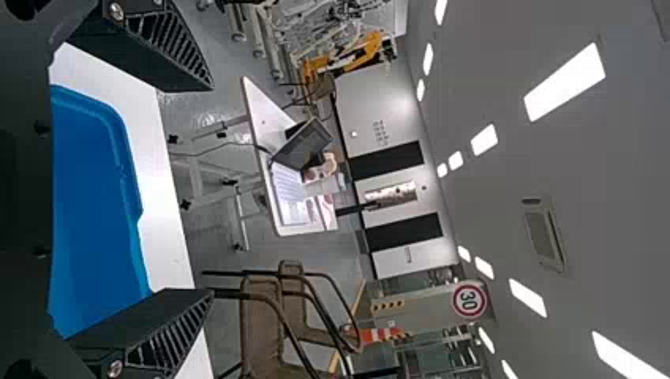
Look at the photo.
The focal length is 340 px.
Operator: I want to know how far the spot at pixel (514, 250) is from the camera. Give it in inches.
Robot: 202.6 in
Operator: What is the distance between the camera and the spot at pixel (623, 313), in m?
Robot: 2.852 m
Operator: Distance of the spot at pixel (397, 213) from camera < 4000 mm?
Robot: No
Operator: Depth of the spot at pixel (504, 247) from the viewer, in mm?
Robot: 5562 mm
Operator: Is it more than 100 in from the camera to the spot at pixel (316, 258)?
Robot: Yes
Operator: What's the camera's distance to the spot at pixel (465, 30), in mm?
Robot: 4826 mm
